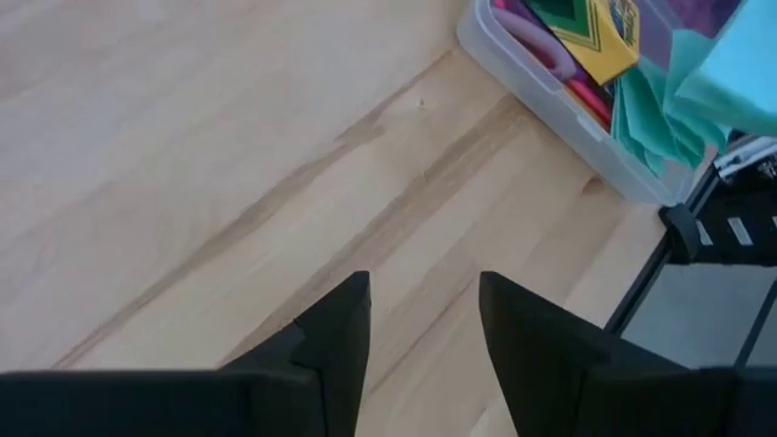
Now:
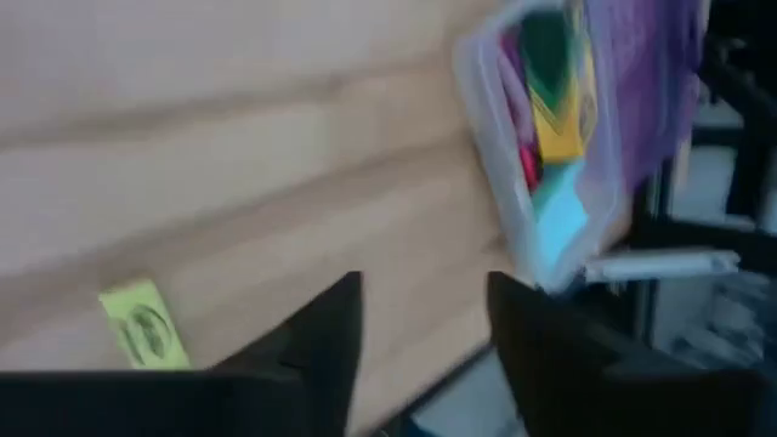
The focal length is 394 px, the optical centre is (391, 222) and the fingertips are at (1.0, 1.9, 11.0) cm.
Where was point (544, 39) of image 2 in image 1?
out of view
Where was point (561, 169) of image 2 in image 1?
[619, 79]
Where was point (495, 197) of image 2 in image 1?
[569, 144]
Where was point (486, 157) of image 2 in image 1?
[538, 111]
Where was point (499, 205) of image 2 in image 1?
[577, 150]
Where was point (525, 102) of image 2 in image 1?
[552, 41]
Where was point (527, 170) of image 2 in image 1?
[589, 102]
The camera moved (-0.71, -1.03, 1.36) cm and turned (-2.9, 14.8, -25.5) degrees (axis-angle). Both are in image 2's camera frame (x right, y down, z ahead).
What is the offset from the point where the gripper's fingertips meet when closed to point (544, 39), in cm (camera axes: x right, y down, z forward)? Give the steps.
Same point in image 1: out of view, so can't triangulate
Depth by eye ≈ 24.5 cm
Right of the camera = (x - centre x) · depth / focal length = (544 - 391) · 24.5 / 394 = 9.5 cm
Down from the camera = (y - centre y) · depth / focal length = (39 - 222) · 24.5 / 394 = -11.4 cm
Offset = (right, down, depth) - fingertips = (9.5, -11.4, 24.5) - (1.0, 1.9, 11.0) = (8.5, -13.3, 13.5) cm
If I closed now, would that point be between the fingertips? no
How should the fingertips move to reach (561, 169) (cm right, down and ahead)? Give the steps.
Same point in image 1: (619, 79)
Lens distortion: small, but the parallax is too slight for a reliable depth
Depth by eye ≈ 30.4 cm
Right of the camera = (x - centre x) · depth / focal length = (561 - 391) · 30.4 / 394 = 13.1 cm
Down from the camera = (y - centre y) · depth / focal length = (169 - 222) · 30.4 / 394 = -4.1 cm
Offset = (right, down, depth) - fingertips = (13.1, -4.1, 30.4) - (1.0, 1.9, 11.0) = (12.1, -6.0, 19.4) cm
If I closed now, would that point be between the fingertips? no
